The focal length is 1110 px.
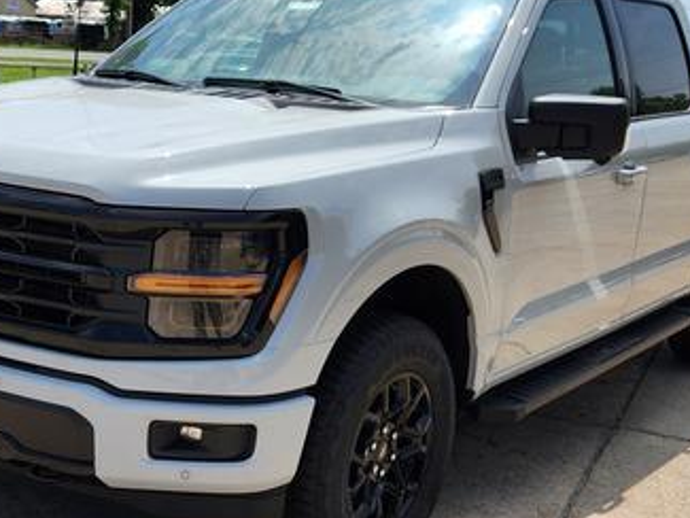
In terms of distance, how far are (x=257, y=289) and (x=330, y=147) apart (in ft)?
1.84

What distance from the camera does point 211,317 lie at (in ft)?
9.08

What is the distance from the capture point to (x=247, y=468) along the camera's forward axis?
2.80 meters

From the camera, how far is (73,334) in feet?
9.06

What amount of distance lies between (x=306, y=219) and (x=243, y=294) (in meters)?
0.26

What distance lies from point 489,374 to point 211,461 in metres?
1.30

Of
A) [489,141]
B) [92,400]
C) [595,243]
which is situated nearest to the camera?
[92,400]

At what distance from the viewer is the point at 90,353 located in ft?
9.01

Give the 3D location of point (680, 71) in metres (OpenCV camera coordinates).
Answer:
(1.54, -0.87, 5.35)

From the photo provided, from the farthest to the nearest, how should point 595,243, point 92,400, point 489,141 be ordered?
point 595,243 → point 489,141 → point 92,400

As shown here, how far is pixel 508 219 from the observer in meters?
3.70

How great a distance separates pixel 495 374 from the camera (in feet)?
12.6

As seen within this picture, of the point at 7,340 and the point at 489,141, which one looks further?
the point at 489,141

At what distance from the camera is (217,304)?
109 inches

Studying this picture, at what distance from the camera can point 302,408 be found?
2.89 metres

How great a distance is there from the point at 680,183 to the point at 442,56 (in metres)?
1.68

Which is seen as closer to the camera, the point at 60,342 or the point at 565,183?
the point at 60,342

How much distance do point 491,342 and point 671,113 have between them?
192cm

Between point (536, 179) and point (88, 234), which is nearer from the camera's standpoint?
point (88, 234)

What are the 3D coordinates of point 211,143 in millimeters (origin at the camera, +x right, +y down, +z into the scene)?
(-356, -307, 2941)

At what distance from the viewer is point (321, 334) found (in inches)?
114

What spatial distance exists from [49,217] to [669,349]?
4.73 m

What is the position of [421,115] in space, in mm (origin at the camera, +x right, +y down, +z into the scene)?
(230, -439, 3464)
